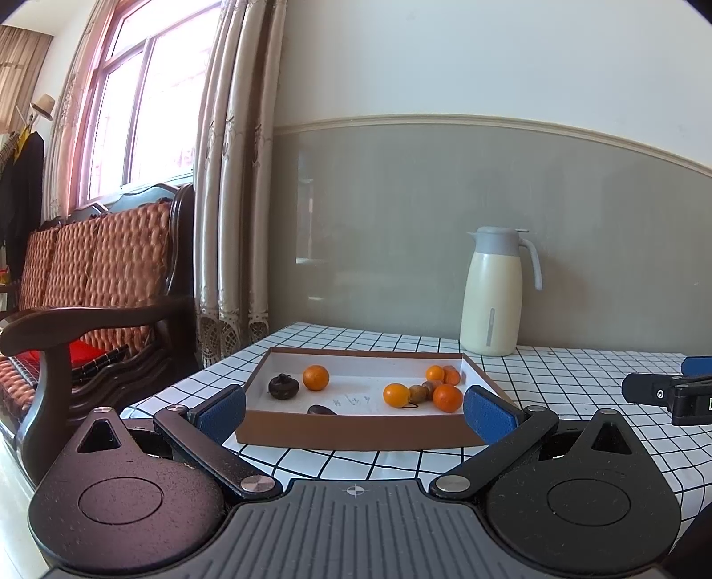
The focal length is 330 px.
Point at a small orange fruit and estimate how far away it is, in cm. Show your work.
Position in the image: (315, 377)
Endpoints: (302, 377), (329, 377)
Span in the image = 329 − 302 = 27 px
True span ≈ 4.0 cm
Distance = focal length × true span / span in the image = 330 × 4.0 / 27 = 48.9 cm
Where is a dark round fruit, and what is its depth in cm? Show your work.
Position in the image: (283, 386)
Endpoints: (268, 386), (298, 386)
Span in the image = 298 − 268 = 30 px
True span ≈ 4.3 cm
Distance = focal length × true span / span in the image = 330 × 4.3 / 30 = 47.3 cm
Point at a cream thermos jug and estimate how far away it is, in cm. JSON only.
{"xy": [493, 290], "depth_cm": 64.4}
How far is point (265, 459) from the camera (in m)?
0.32
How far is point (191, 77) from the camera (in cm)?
105.6
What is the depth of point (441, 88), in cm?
72.3
